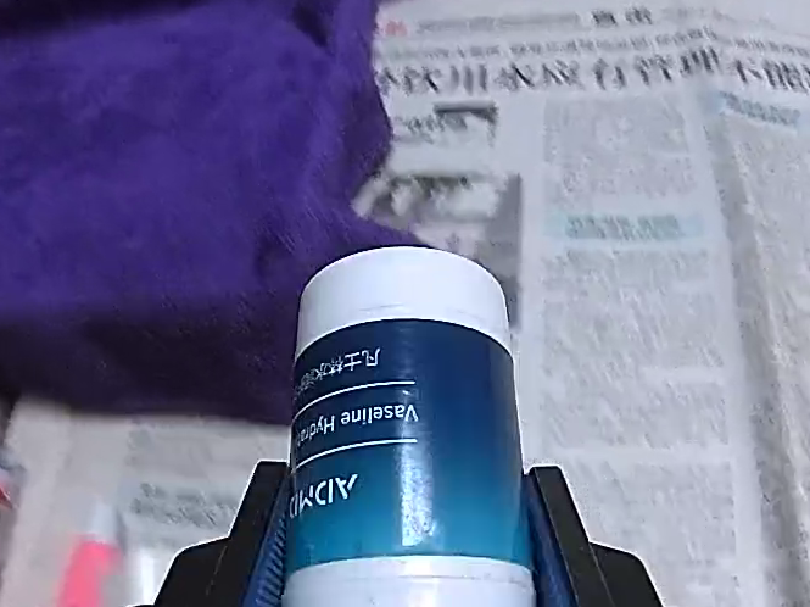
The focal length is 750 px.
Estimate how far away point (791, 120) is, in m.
0.234
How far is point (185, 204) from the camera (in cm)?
24.2
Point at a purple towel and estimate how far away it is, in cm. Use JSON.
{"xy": [85, 182], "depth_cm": 25.8}
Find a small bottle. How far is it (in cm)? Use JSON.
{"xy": [409, 589], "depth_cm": 8.8}
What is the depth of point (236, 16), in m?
0.309
